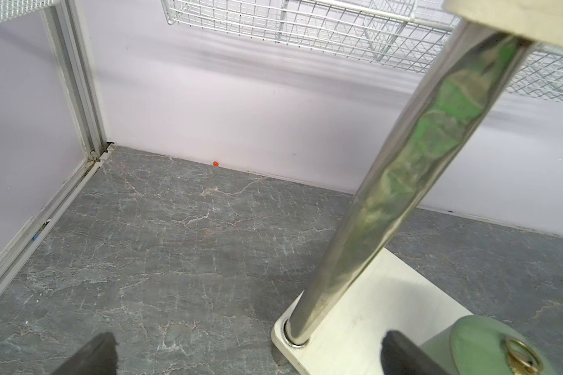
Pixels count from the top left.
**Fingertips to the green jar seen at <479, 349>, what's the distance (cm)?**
21.5 cm

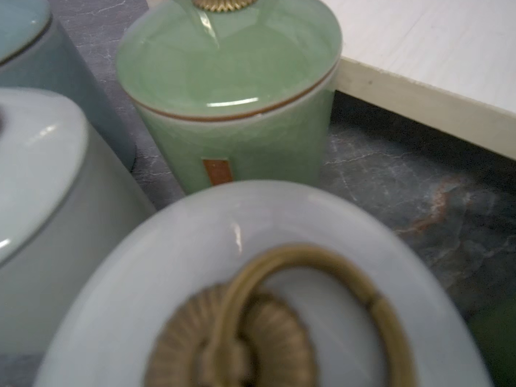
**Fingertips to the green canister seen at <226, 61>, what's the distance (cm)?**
9.1 cm

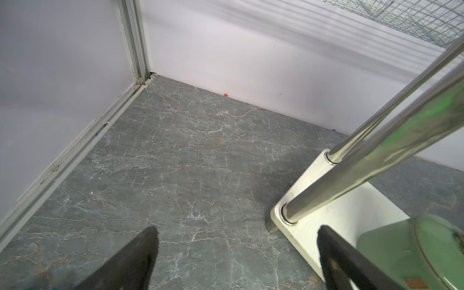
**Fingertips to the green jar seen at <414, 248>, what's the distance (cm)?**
20.6 cm

